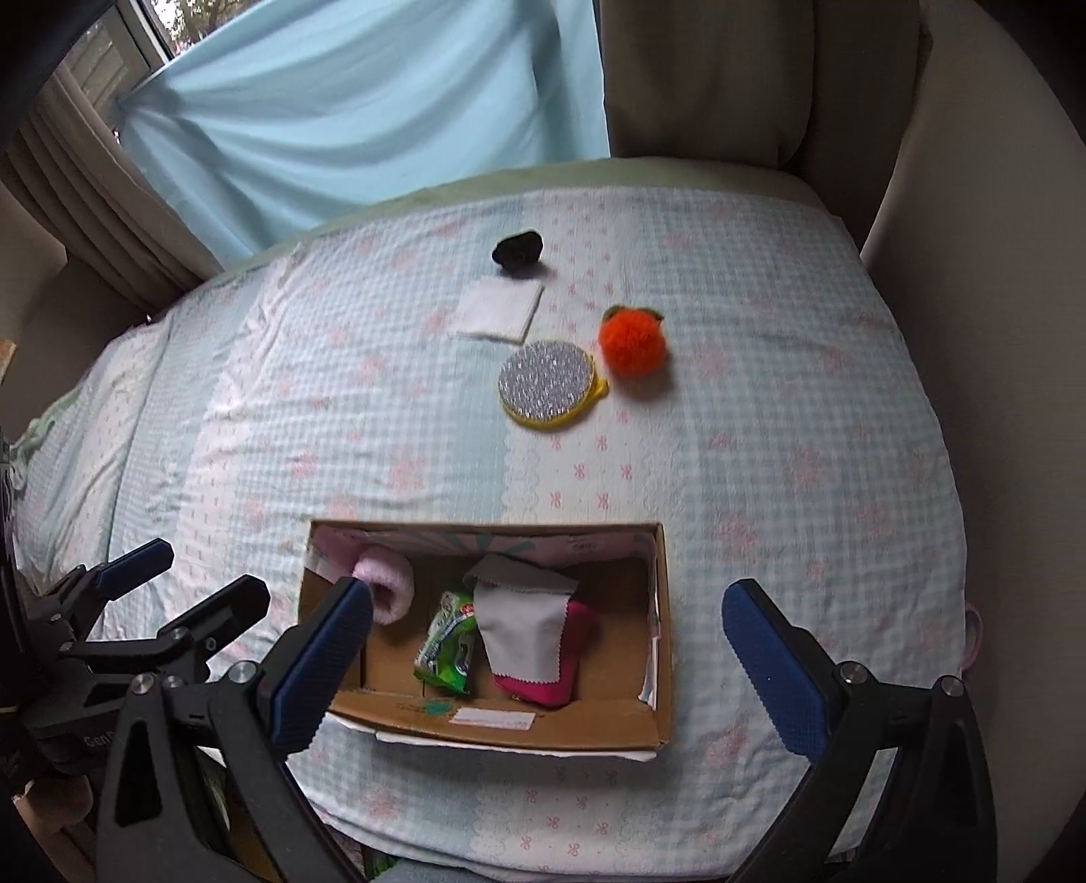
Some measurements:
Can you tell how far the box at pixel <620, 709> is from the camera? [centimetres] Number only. 30.0
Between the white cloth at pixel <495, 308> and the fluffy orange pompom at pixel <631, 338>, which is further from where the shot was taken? white cloth
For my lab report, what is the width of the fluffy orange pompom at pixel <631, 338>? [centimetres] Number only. 7.0
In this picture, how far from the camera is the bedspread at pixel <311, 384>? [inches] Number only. 21.2
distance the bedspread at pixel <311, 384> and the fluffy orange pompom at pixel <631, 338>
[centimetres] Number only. 45.3
